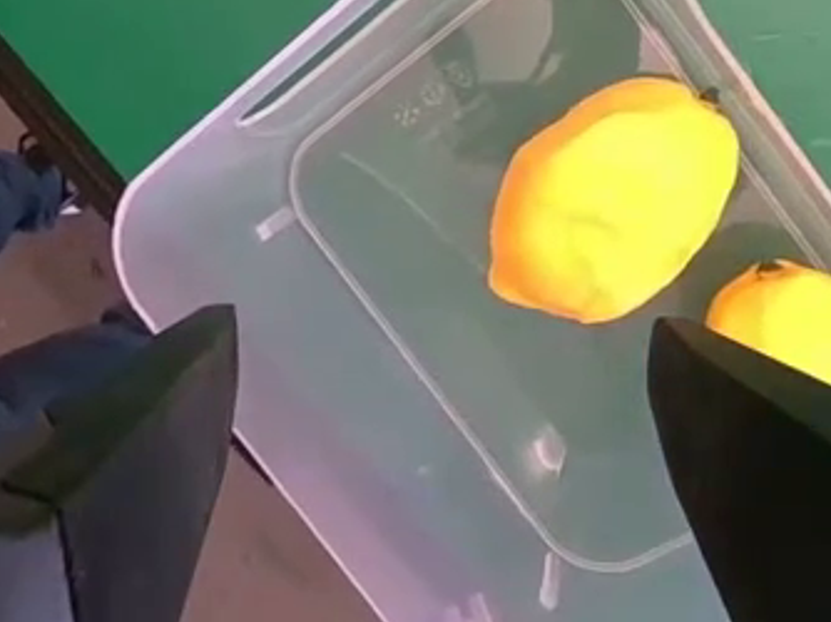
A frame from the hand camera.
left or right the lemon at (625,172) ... right
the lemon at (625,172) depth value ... 17.9 centimetres
